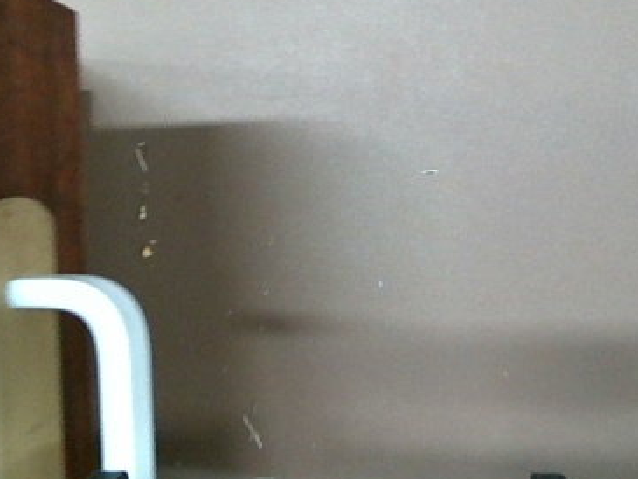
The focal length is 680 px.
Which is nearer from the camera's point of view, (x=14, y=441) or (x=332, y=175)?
(x=14, y=441)

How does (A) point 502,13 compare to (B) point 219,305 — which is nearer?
(A) point 502,13

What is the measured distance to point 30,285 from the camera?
195 mm

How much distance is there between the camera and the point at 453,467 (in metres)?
0.306

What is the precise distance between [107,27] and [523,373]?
25.5 cm

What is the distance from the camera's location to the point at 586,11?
0.279m

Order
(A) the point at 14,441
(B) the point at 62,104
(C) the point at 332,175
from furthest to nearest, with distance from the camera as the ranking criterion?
(C) the point at 332,175 → (B) the point at 62,104 → (A) the point at 14,441

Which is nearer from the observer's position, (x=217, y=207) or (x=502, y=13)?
(x=502, y=13)

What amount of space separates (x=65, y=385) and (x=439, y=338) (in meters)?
0.158

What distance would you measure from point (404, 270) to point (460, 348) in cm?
4.3

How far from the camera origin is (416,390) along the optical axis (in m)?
0.308

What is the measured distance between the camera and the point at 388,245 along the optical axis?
30.7 cm

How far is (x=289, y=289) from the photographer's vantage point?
1.051ft

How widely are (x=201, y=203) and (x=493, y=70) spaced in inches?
5.84

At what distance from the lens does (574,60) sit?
0.282 meters

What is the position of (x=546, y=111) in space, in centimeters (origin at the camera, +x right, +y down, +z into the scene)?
(9.9, -5.6, 28.6)

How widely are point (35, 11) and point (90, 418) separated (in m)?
0.133

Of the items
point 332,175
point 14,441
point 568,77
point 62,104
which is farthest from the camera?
point 332,175

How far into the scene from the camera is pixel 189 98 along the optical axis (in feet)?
1.072

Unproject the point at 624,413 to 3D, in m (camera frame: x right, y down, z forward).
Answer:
(0.134, 0.076, 0.286)

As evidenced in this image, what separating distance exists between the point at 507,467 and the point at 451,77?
0.579ft

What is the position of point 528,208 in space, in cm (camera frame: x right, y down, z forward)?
(9.2, -1.3, 29.0)

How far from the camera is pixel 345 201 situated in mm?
311
